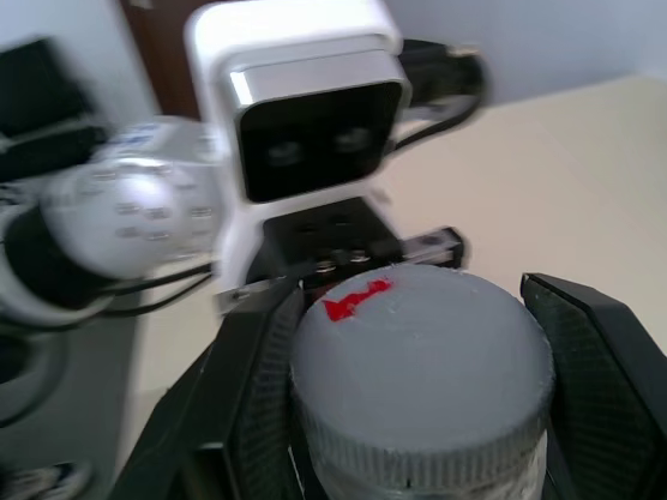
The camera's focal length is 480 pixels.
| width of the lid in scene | 43 mm. |
